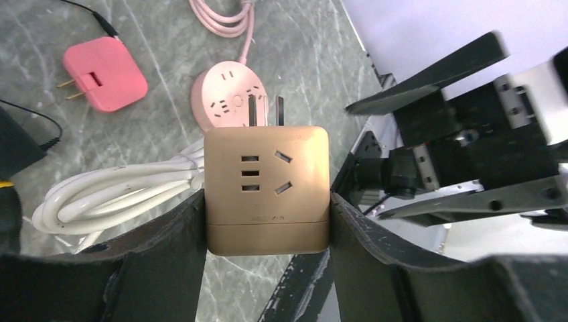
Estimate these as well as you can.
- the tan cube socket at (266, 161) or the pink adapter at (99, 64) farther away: The pink adapter
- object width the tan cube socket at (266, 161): 53mm
